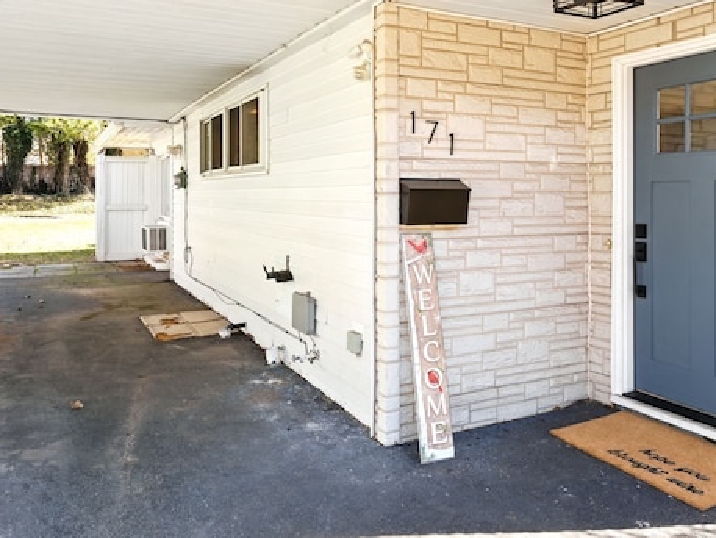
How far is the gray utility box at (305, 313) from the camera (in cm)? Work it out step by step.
Edge pixels: (304, 292), (304, 334)
True span ≈ 31.9 cm
Span in the image = 334 − 292 = 42 px
Focal length ≈ 610 px
Distance from the camera = focal length × true span / span in the image = 610 × 31.9 / 42 = 463.3 cm
